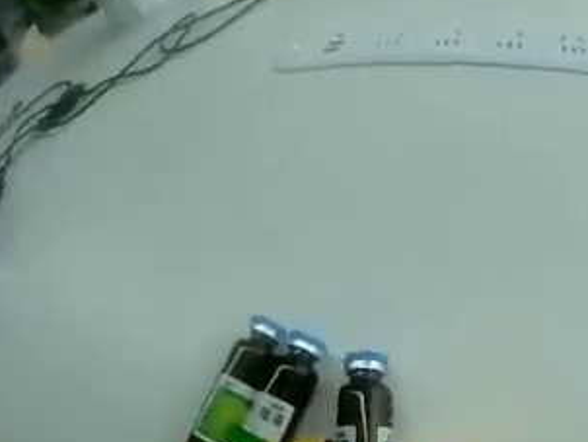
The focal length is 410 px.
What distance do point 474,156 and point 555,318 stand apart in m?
0.088

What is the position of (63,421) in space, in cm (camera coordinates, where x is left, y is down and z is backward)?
(13.0, 10.1, -17.8)

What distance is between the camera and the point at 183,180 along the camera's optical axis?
25.4cm

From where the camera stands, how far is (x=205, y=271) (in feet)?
0.649

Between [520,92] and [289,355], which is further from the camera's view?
[520,92]

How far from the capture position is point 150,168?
28.1 centimetres

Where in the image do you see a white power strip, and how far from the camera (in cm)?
(493, 55), 22.2 cm

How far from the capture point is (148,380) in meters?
0.172

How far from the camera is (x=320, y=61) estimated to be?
0.934ft

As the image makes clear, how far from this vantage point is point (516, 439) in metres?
0.102

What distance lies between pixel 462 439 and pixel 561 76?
0.663ft

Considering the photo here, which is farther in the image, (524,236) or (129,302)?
(129,302)

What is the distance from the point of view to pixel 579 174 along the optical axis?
15.0cm

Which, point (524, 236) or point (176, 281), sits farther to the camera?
point (176, 281)

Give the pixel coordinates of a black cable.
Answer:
[113, 80]

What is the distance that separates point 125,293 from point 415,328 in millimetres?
156

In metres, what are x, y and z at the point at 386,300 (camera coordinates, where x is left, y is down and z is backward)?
(-0.035, 0.030, -0.151)

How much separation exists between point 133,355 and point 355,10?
313mm

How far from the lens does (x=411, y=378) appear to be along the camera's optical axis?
129 mm
